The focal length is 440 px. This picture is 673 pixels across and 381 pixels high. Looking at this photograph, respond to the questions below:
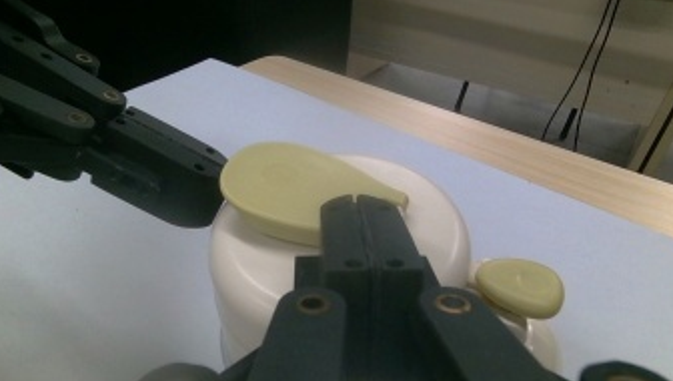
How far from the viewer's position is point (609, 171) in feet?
1.259

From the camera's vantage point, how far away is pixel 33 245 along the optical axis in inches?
11.05

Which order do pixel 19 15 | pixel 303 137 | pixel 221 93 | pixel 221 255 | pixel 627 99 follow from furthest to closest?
pixel 627 99 → pixel 221 93 → pixel 303 137 → pixel 19 15 → pixel 221 255

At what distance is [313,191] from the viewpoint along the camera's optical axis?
0.105 metres

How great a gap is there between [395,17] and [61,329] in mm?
1481

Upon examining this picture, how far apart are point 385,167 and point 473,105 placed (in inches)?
64.00

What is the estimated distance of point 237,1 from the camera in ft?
3.237

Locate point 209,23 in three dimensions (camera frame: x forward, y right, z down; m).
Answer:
(0.948, -0.278, -0.364)

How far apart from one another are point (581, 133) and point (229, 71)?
4.555 ft

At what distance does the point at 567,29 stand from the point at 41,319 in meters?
1.377

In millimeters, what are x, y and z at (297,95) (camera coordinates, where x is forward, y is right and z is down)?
(453, -41, -98)

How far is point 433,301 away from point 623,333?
0.216m

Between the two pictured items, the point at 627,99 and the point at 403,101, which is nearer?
the point at 403,101

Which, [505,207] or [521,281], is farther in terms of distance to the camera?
[505,207]

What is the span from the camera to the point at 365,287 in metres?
0.076

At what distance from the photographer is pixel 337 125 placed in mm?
404

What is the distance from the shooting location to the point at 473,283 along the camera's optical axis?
125 millimetres

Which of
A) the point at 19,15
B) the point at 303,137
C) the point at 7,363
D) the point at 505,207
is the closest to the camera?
the point at 19,15

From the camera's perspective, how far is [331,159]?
0.123m

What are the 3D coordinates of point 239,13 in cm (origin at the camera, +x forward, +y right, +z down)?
(100.0, -22.3, -40.5)

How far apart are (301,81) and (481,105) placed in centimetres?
127.7

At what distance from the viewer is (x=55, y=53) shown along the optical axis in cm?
14.3

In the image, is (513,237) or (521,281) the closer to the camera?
(521,281)
